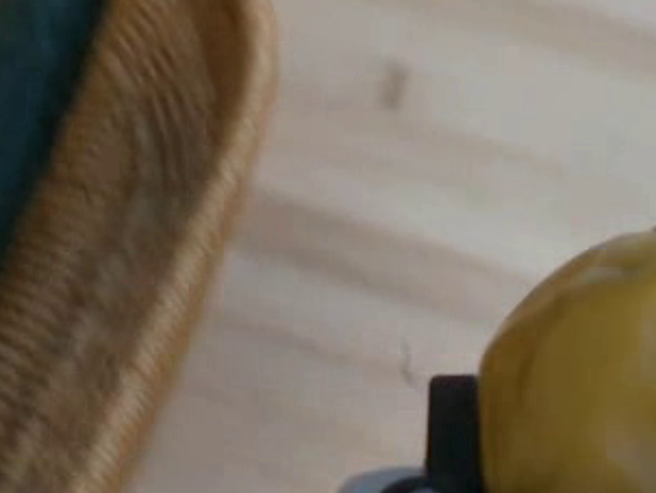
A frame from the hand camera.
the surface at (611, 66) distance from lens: 0.481 m
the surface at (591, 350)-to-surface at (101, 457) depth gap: 0.183 m
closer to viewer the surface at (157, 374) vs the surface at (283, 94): the surface at (157, 374)
